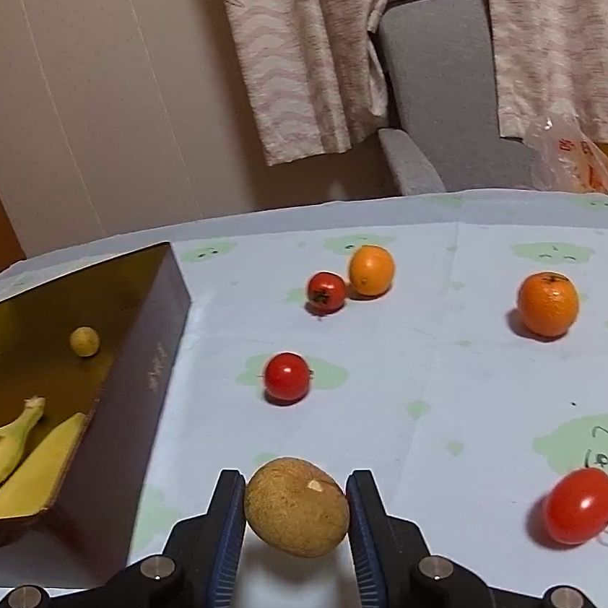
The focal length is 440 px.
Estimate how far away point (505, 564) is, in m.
0.139
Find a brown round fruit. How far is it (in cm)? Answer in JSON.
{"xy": [294, 503], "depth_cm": 11.1}
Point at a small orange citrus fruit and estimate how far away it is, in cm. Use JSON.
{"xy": [546, 298], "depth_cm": 22.2}
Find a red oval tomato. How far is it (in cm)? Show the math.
Location: (286, 372)
Endpoints: (287, 352), (287, 402)
Size in pixels = 402 - 352 = 50 px
Real size ~ 2.7 cm
Depth = focal length * real size / size in pixels = 440 * 2.7 / 50 = 23.8 cm
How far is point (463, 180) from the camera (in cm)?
90.6
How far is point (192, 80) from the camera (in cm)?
111.4
